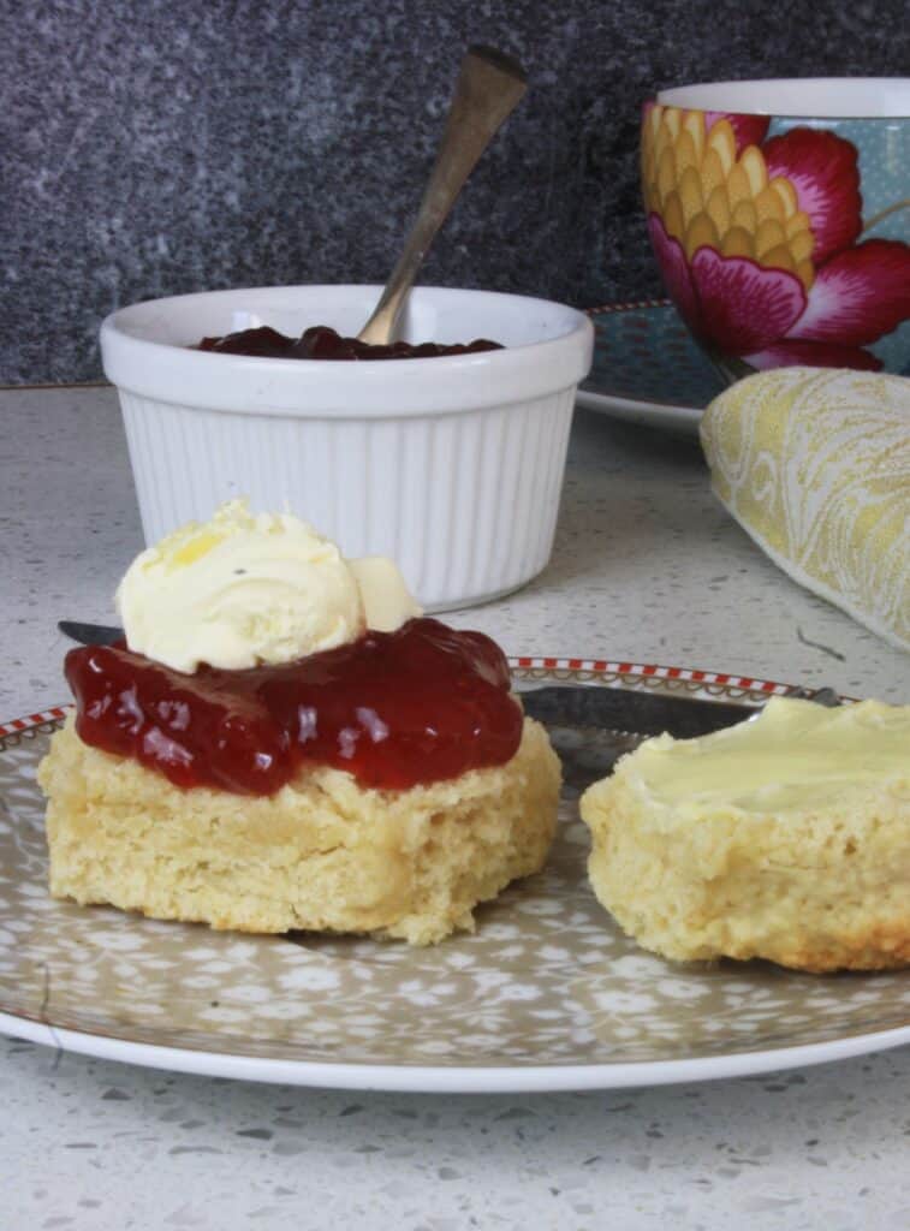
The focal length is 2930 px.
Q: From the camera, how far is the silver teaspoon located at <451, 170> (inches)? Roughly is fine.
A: 24 inches
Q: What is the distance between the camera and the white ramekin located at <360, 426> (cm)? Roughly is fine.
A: 53 centimetres
